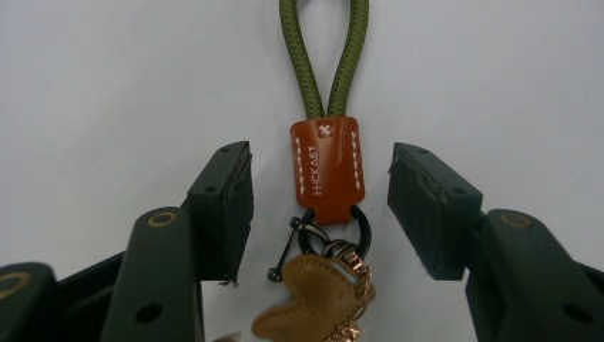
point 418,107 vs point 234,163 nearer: point 234,163
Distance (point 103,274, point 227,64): 0.09m
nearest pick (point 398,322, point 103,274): point 103,274
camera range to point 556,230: 0.13m
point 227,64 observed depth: 0.13m
